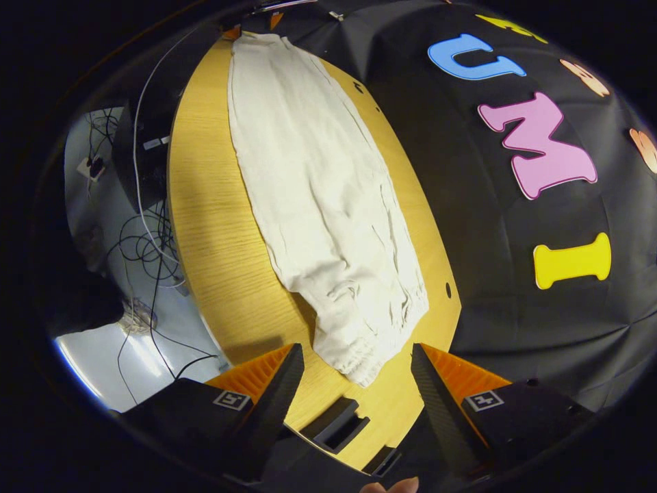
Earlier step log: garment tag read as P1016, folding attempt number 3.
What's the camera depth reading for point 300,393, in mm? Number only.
150
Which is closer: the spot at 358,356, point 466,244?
spot at 358,356
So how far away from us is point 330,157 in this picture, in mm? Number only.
275
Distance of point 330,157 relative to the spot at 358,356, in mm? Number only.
279
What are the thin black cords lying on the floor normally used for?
Carrying power or data
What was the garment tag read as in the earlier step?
The garment tag was read as P1016.
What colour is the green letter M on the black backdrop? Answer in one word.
Pink
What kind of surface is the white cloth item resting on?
It is resting on a light wood-coloured table.
